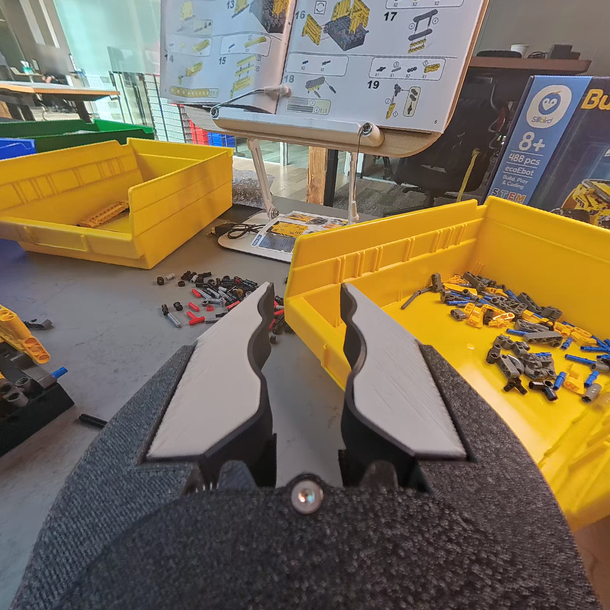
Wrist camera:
[request] What's the distance to point 154,59 from the camera position?
A. 671.1 cm
B. 422.1 cm
C. 265.5 cm
[reply] B
[request] What's the camera's distance to point 202,257?
A. 40.3 cm
B. 150.6 cm
C. 77.9 cm
[reply] A
[request] Please compute the straight-line distance between point 592,329 and point 154,59.
A. 360.6 cm
B. 222.8 cm
C. 137.7 cm
D. 583.4 cm
[reply] D
[request] Judging from the image, how far is point 202,257 from point 315,265?
A. 4.1 cm
B. 22.5 cm
C. 12.7 cm
D. 7.2 cm
[reply] B
[request] Need the closer of point 315,265 and point 559,543 to the camera.
A. point 315,265
B. point 559,543
[reply] B
[request] what is distance of point 592,329 to the camera
A. 29.0 cm
B. 41.0 cm
[reply] A
[request] Camera distance of point 11,604?
A. 7.9 cm
B. 12.7 cm
[reply] B
